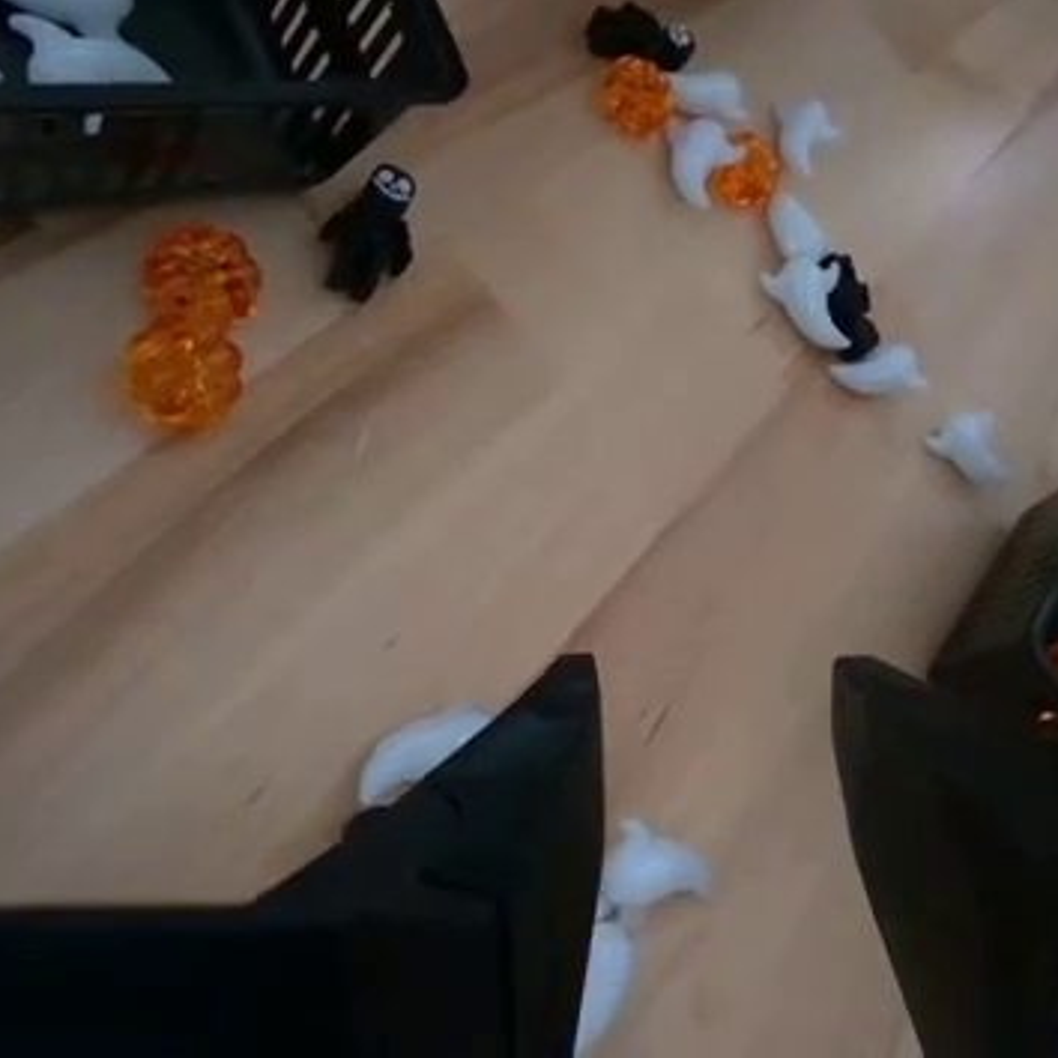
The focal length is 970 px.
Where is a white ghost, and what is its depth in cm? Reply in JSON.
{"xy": [416, 739], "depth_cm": 20.2}
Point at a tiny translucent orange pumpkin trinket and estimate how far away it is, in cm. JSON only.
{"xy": [635, 91], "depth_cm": 29.6}
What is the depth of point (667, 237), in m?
0.293
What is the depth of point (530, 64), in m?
0.284
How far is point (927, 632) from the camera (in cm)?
30.5
